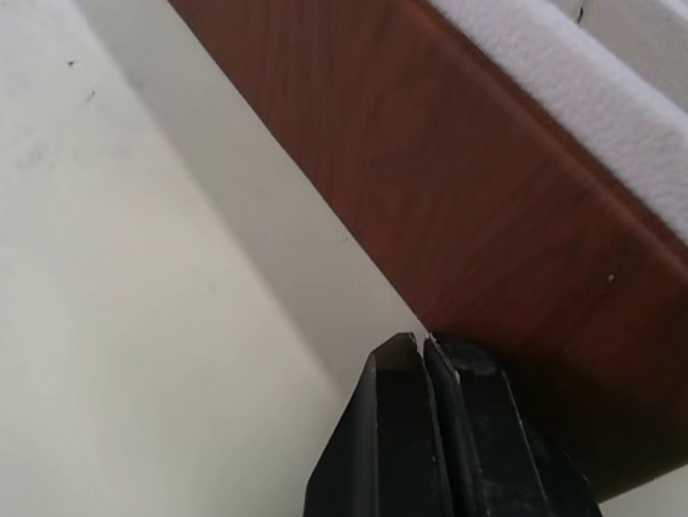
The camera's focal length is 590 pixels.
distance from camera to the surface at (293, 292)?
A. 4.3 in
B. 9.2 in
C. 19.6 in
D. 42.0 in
A

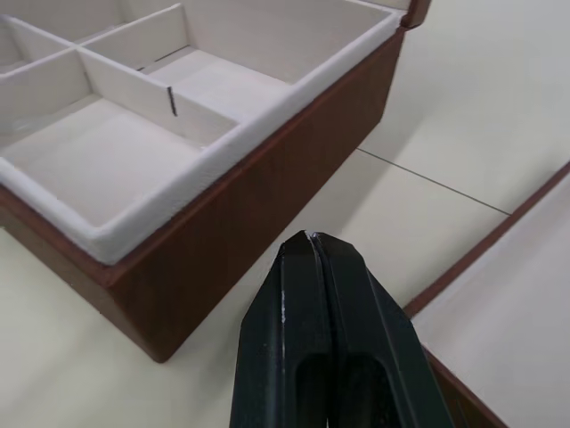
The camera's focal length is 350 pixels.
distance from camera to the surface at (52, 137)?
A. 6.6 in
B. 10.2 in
A

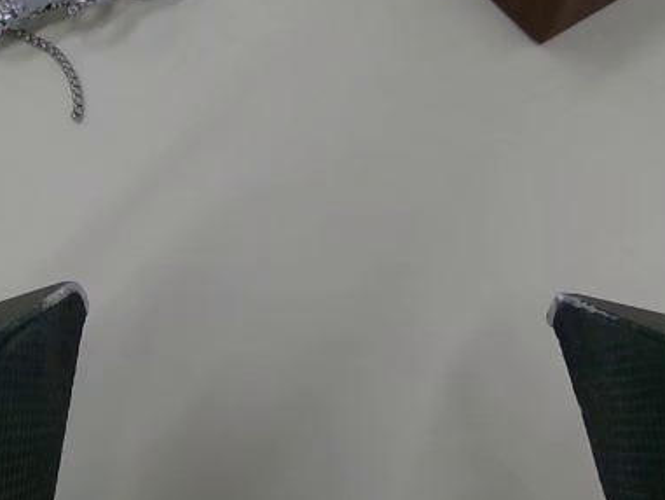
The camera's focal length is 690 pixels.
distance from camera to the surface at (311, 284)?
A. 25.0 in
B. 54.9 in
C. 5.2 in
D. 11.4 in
C

